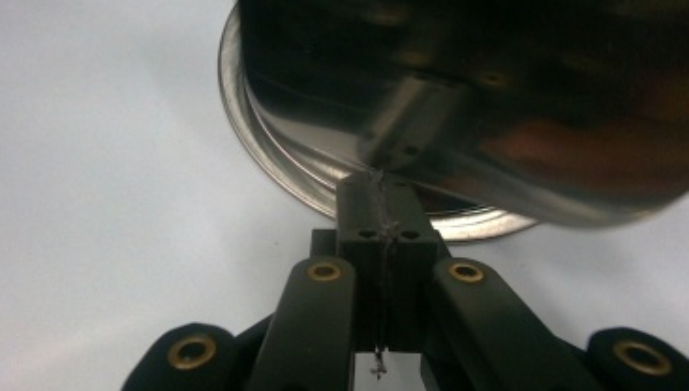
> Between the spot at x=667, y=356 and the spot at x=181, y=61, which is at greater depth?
the spot at x=181, y=61
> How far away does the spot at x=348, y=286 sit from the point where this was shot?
68 millimeters
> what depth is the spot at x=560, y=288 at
126 millimeters
